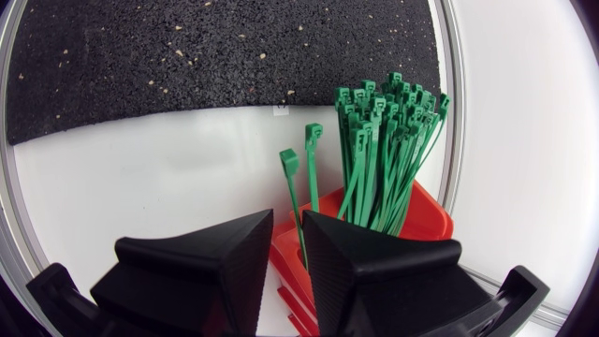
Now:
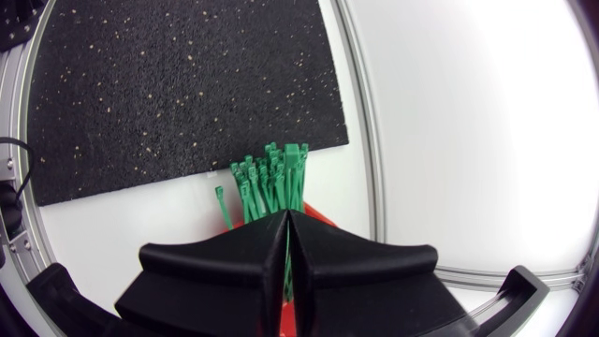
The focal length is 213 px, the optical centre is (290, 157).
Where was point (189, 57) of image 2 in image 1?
out of view
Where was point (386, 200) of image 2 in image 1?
[457, 190]
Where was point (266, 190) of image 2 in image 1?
[387, 147]
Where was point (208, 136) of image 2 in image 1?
[286, 48]
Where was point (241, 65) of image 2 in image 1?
out of view
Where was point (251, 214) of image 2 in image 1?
[355, 188]
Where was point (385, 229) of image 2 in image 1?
hidden
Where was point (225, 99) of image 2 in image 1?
[315, 6]
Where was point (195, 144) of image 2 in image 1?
[262, 56]
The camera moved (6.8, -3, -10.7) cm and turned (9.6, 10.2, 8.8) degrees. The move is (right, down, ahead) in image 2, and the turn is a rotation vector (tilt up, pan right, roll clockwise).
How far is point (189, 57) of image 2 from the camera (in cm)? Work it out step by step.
In image 1: out of view, so can't triangulate
Estimated depth ~ 25.6 cm
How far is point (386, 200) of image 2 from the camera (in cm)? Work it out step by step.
In image 1: (457, 190)
Lens distortion: too large to triangulate
Estimated depth ~ 54.5 cm
